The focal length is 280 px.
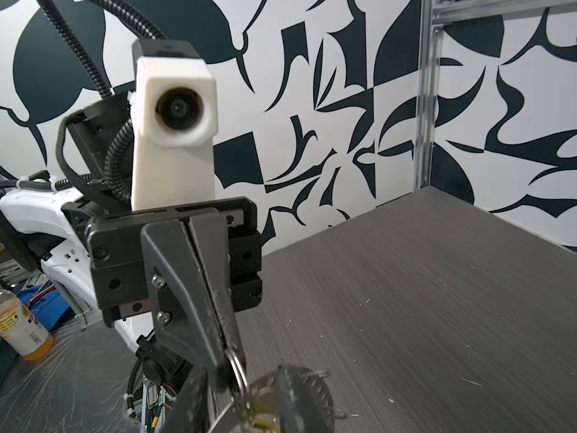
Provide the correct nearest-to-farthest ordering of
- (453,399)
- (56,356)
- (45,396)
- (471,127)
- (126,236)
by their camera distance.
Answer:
(126,236), (453,399), (45,396), (56,356), (471,127)

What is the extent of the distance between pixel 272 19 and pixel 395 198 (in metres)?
0.610

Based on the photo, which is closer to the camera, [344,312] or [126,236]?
[126,236]

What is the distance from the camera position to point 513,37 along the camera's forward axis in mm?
618

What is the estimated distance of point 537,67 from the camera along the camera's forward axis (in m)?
0.603

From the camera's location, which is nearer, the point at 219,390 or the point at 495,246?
the point at 219,390

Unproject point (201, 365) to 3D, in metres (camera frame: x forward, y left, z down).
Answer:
(0.102, 0.033, 0.053)

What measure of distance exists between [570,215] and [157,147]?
2.558ft

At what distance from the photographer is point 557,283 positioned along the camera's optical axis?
0.571 m

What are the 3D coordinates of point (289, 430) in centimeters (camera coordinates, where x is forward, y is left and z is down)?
(7.0, 0.0, 4.9)

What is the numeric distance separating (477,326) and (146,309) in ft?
1.792

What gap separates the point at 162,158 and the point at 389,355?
49.0 centimetres

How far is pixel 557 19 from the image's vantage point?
0.557 metres

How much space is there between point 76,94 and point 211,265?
0.589m

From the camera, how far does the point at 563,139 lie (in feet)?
1.988

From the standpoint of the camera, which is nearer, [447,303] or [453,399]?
[453,399]

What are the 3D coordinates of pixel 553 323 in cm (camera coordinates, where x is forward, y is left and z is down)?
(51.3, -40.7, 15.6)

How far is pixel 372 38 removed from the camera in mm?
702

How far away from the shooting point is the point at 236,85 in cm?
61.8

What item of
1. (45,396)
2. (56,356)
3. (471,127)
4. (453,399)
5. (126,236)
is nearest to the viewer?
(126,236)

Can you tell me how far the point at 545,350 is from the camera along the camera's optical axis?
0.479 meters

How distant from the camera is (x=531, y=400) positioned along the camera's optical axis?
428 mm

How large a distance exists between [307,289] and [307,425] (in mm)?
582
